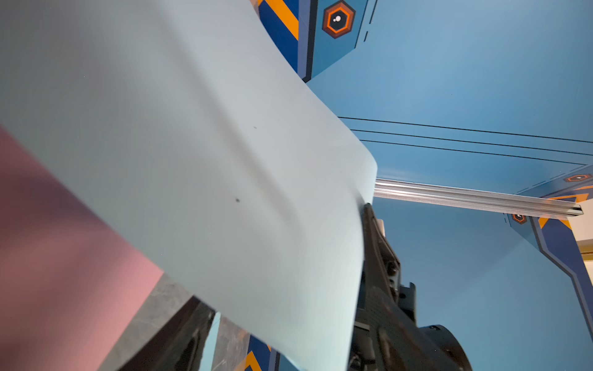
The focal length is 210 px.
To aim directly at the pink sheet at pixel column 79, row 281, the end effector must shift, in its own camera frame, up.
